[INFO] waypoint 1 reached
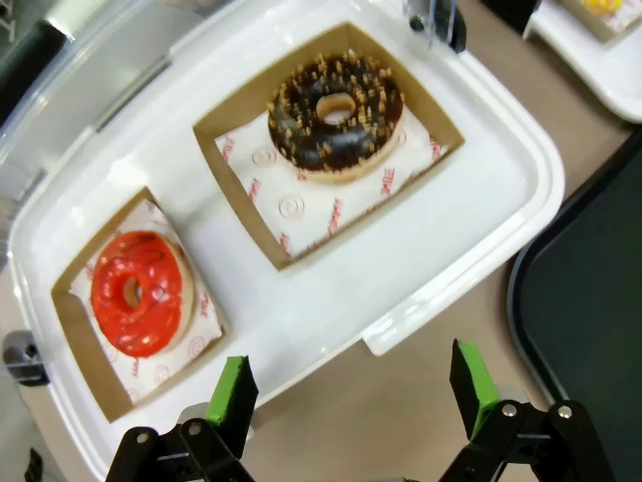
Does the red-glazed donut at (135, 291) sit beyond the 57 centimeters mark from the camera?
no

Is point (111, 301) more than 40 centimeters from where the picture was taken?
no

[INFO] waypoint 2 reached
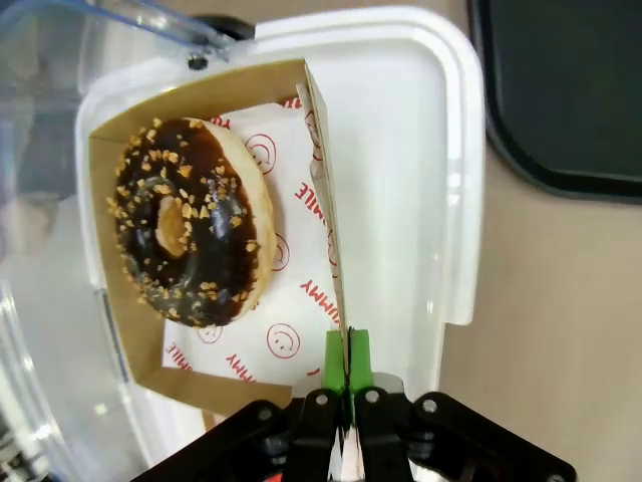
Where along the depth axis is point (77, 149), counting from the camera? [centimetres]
25.1 centimeters

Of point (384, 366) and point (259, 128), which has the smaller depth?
point (259, 128)

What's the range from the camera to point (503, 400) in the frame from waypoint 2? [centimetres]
23.5 centimeters

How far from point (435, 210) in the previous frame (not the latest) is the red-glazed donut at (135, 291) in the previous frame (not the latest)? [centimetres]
22.8 centimeters

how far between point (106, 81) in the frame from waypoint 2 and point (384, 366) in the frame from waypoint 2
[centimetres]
30.5 centimeters

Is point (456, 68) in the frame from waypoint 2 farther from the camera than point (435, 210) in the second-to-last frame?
no

